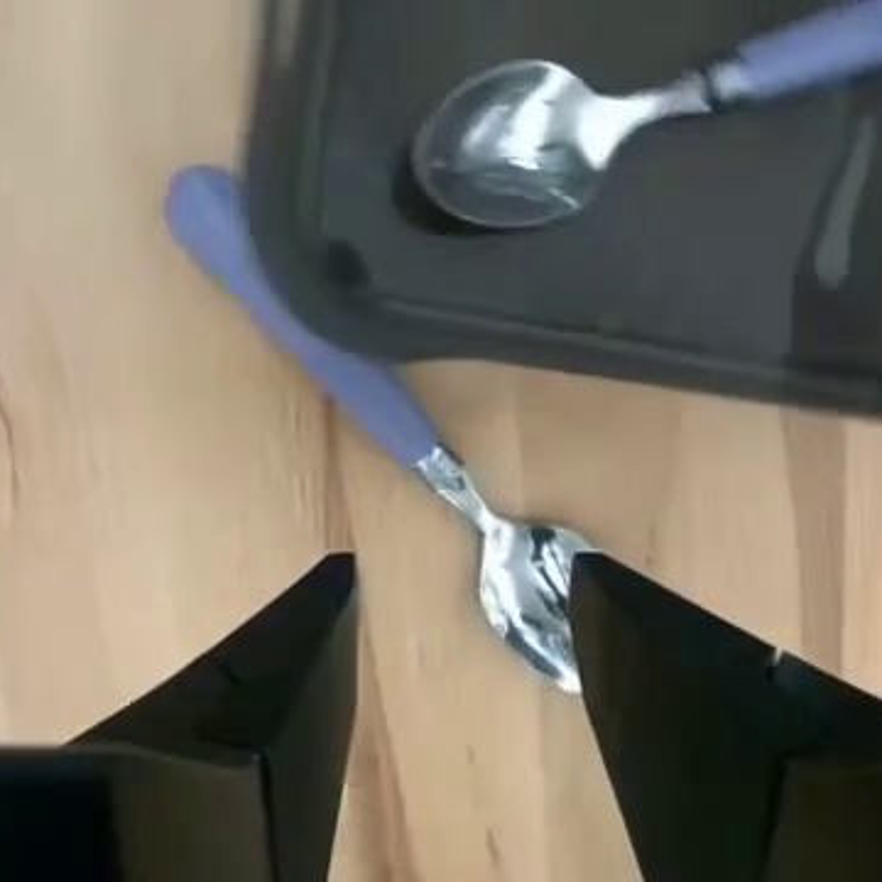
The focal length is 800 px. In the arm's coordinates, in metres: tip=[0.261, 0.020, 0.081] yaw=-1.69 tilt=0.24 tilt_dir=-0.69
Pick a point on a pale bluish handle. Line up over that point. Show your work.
Pale bluish handle: pixel (356, 403)
Where the gripper would land: (399, 462)
Gap right in the picture ≈ -0.011 m
Gap up in the picture ≈ 0.015 m
Picture right, in the arm's axes = (cos(yaw), sin(yaw)) = (cos(-1.69), sin(-1.69)) = (-0.119, -0.993)
Picture up, in the arm's axes = (-sin(yaw), cos(yaw)) = (0.993, -0.119)
Move = gap right · picture right + gap up · picture up = -0.011 · (-0.119, -0.993) + 0.015 · (0.993, -0.119) = (0.016, 0.009) m
New position = tip + move = (0.261, 0.020) + (0.016, 0.009) = (0.277, 0.029) m
Distance to move = √(0.016² + 0.009²) = 0.018 m
Lined up to begin with (within 0.02 m)? 0.018 < 0.02, so yes
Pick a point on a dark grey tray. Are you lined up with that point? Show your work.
Dark grey tray: pixel (652, 270)
Where the gripper would land: (399, 462)
Gap right in the picture ≈ 0.065 m
Gap up in the picture ≈ 0.048 m
Picture right, in the arm's axes = (cos(yaw), sin(yaw)) = (cos(-1.69), sin(-1.69)) = (-0.119, -0.993)
Picture up, in the arm's axes = (-sin(yaw), cos(yaw)) = (0.993, -0.119)
Move = gap right · picture right + gap up · picture up = 0.065 · (-0.119, -0.993) + 0.048 · (0.993, -0.119) = (0.040, -0.070) m
New position = tip + move = (0.261, 0.020) + (0.040, -0.070) = (0.301, -0.050) m
Distance to move = √(0.040² + (-0.070)²) = 0.081 m
Lined up (within 0.02 m)? 0.081 ≥ 0.02, so no
